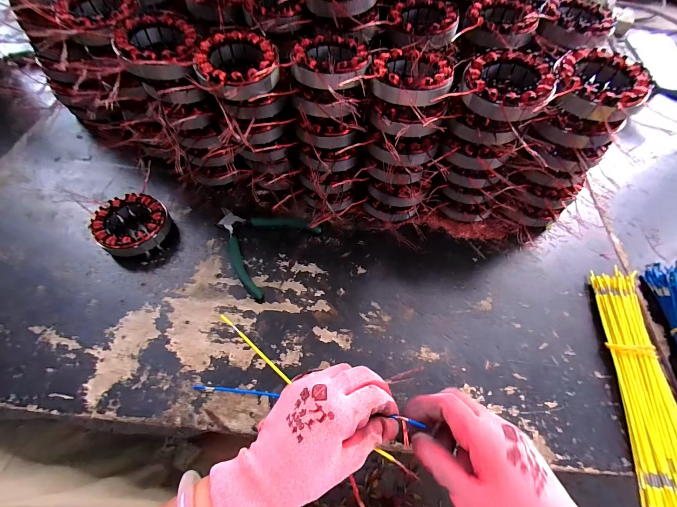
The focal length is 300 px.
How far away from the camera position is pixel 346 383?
246mm

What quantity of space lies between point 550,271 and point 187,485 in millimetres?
455

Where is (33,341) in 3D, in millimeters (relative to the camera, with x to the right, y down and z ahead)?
(-333, 96, 326)

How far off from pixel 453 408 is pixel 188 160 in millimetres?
428

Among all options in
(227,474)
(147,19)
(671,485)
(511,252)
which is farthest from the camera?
(511,252)

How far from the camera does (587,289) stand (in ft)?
1.271

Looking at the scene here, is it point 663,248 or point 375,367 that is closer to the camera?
point 375,367

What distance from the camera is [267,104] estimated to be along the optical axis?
0.342 meters

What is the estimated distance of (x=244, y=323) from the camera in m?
0.350

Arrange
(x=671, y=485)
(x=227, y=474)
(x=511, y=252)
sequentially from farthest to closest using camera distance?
(x=511, y=252) → (x=671, y=485) → (x=227, y=474)

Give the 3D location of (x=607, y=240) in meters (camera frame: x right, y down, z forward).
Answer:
(0.383, -0.019, 0.425)

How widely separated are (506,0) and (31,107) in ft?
2.370

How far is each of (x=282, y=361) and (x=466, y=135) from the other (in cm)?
32.1

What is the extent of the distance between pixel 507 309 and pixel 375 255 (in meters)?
0.177

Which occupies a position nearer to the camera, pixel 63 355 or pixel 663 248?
pixel 63 355

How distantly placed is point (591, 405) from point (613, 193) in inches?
13.09

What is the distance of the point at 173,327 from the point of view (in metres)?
0.345

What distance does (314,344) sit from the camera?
1.115 ft

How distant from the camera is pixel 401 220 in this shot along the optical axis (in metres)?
0.437

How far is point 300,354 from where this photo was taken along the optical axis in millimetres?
333

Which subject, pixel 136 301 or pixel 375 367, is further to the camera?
pixel 136 301

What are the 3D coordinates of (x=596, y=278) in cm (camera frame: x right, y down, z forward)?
(33.0, 3.2, 38.2)

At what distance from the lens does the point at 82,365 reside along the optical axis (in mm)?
317
